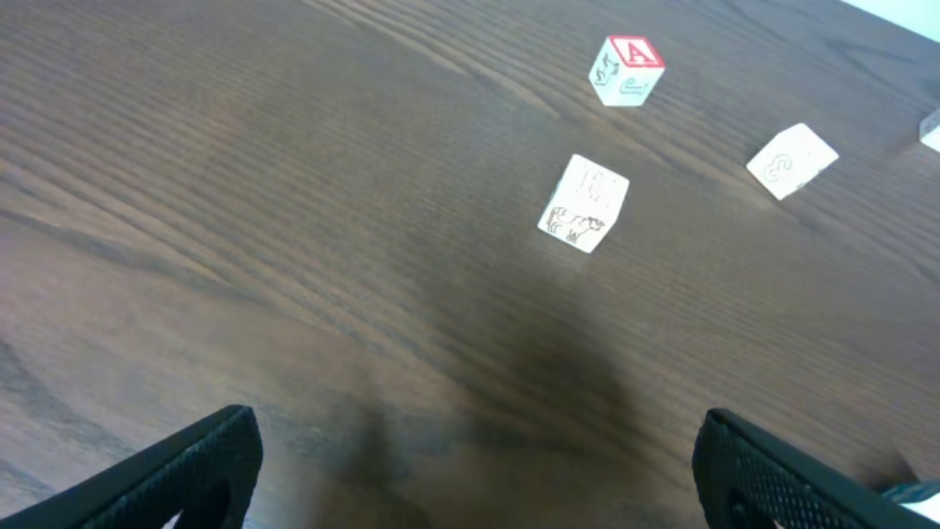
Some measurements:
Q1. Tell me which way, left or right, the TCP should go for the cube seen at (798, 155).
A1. Right

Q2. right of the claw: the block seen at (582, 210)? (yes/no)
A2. Yes

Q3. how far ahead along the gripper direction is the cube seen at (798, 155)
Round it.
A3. ~21 centimeters

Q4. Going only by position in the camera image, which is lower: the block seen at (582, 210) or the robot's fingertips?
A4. The robot's fingertips

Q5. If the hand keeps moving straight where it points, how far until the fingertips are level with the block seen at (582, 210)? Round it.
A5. ~14 centimeters

